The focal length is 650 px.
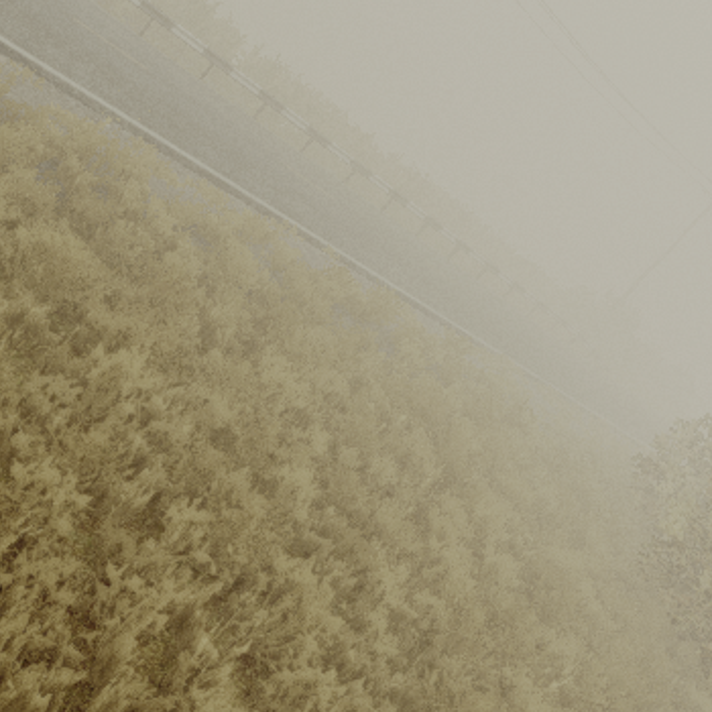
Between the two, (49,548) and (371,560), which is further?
(371,560)

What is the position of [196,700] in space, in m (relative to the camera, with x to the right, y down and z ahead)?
(-0.90, 1.89, 4.13)

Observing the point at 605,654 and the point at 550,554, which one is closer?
the point at 605,654

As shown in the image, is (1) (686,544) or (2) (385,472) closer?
(2) (385,472)

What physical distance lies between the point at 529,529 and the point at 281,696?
6568mm

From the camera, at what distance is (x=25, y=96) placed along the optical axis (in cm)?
865

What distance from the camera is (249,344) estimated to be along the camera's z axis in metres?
8.30

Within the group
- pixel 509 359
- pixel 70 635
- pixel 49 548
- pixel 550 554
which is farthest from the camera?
pixel 509 359

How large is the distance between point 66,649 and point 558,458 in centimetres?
1088

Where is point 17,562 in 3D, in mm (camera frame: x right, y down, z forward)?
(-1854, 1080, 3855)

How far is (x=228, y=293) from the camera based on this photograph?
27.2 feet

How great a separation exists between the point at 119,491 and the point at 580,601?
6.57 m

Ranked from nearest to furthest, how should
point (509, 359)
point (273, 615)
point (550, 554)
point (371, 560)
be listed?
point (273, 615), point (371, 560), point (550, 554), point (509, 359)

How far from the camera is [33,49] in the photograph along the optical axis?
967 cm

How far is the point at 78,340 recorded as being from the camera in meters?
6.01

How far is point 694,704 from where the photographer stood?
9.36 meters

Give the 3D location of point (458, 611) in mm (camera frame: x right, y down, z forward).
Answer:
(960, 2283, 6592)

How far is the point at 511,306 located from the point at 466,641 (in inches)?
884

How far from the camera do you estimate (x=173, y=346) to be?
6.12 meters

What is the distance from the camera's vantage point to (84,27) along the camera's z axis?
12329 mm

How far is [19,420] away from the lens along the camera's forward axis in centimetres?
469

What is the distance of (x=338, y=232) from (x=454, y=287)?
6306mm

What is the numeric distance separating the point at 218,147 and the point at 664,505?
11.8m
